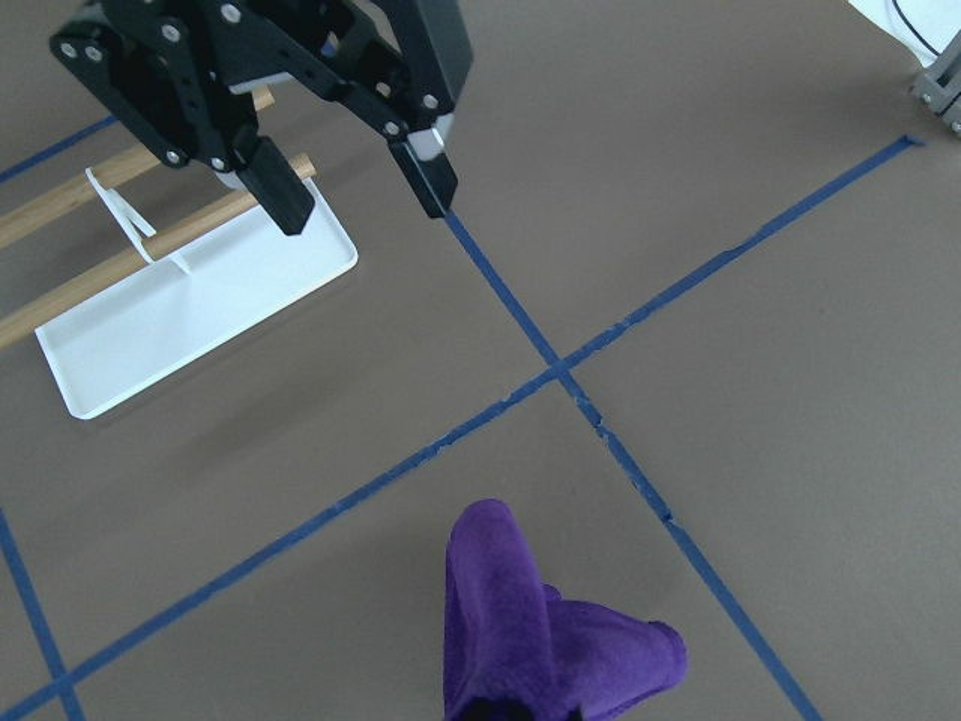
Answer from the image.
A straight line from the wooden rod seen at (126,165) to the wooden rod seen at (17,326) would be 12.7 cm long.
